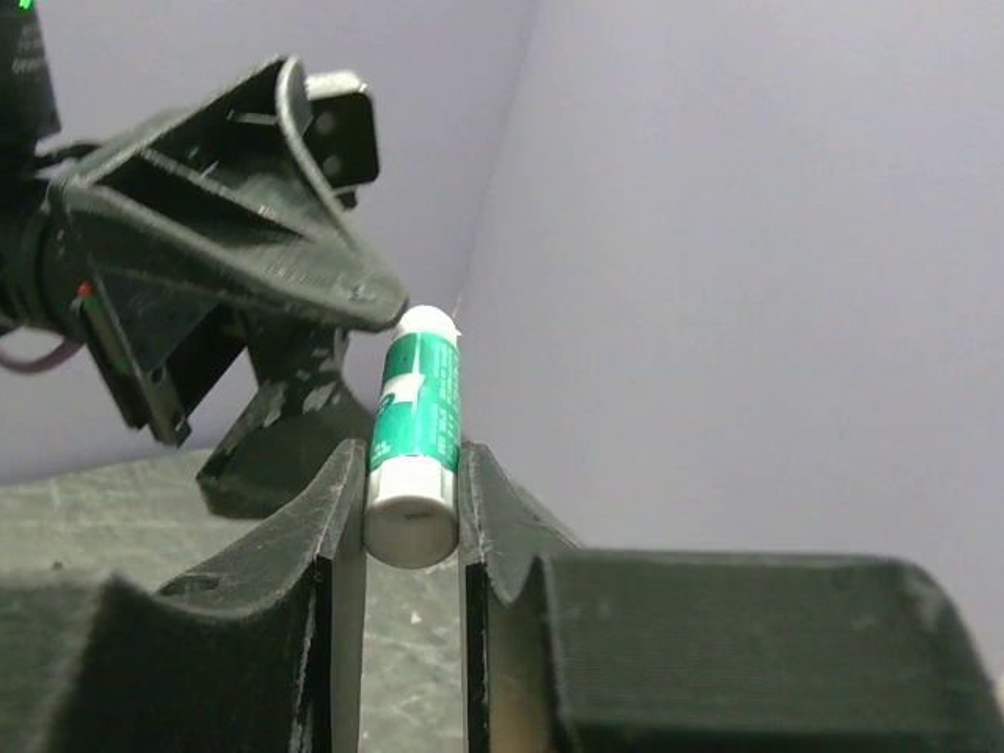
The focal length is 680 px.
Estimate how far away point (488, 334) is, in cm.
96.5
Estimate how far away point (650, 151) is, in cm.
74.1
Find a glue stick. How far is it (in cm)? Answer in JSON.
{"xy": [410, 521], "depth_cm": 12.6}
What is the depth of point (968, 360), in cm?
54.4
